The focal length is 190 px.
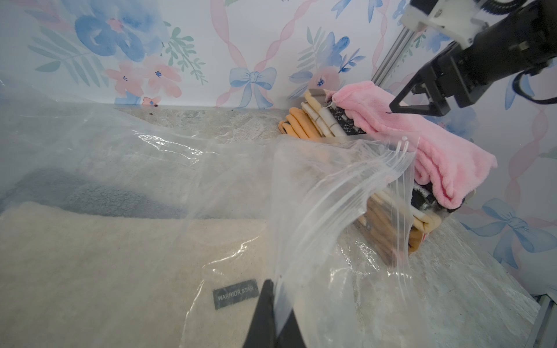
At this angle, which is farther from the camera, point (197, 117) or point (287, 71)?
point (287, 71)

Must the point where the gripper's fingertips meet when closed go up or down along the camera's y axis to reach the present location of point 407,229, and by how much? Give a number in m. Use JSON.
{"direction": "down", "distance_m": 0.041}

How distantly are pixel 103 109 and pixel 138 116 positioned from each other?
6.3 cm

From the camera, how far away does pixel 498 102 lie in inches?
20.13

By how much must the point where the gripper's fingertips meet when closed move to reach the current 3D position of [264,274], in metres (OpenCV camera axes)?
(-0.013, 0.062, 0.145)

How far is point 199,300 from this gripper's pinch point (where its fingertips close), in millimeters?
152

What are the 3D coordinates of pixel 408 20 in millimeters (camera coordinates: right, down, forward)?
(181, -198, 263)

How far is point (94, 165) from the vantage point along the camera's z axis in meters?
0.33

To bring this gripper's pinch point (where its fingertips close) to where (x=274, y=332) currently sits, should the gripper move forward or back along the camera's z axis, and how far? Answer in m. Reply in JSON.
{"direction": "back", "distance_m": 0.030}

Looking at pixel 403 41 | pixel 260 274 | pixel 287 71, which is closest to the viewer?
pixel 260 274

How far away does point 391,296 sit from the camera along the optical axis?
13.68 inches

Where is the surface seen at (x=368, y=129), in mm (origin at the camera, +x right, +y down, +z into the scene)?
(201, -96, 417)

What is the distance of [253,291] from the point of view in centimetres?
22.4

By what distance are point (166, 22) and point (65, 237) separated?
39.9 cm

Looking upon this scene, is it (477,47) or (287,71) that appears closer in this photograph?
(477,47)

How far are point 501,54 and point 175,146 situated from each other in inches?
19.37

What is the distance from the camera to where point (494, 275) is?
0.47m

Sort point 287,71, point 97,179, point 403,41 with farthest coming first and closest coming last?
point 403,41 > point 287,71 > point 97,179

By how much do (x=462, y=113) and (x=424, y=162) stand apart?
39.4 cm

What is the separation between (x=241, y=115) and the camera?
55.1cm

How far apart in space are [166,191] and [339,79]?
2.167 ft

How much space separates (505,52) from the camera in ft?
0.67

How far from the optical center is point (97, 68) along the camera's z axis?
394mm

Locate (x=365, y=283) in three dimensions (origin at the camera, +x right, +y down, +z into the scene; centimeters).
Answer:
(16.1, 17.7, 34.7)

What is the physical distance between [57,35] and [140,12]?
0.471 ft

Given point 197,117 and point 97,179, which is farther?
point 197,117

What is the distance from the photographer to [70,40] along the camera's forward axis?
354 millimetres
